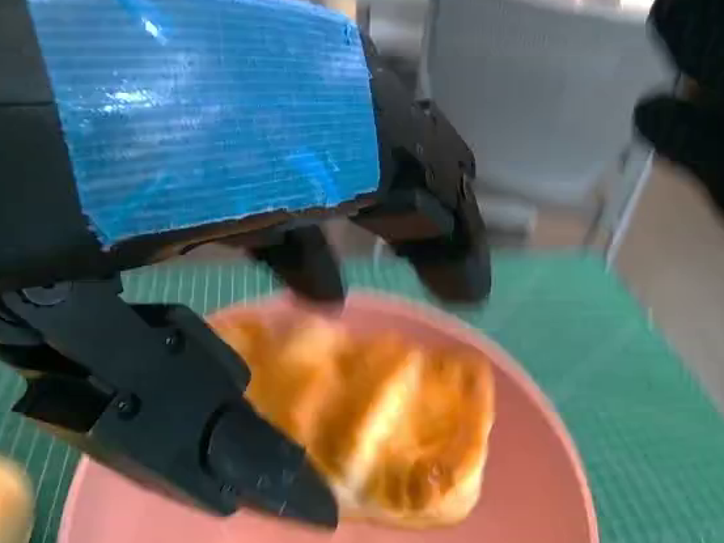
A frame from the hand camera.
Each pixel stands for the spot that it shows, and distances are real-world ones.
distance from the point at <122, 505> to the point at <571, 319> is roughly 35.0 centimeters
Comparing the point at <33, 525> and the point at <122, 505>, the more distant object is the point at <33, 525>.
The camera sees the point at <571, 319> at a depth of 41.8 centimeters.
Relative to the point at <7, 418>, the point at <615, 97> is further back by 76.0 centimeters.
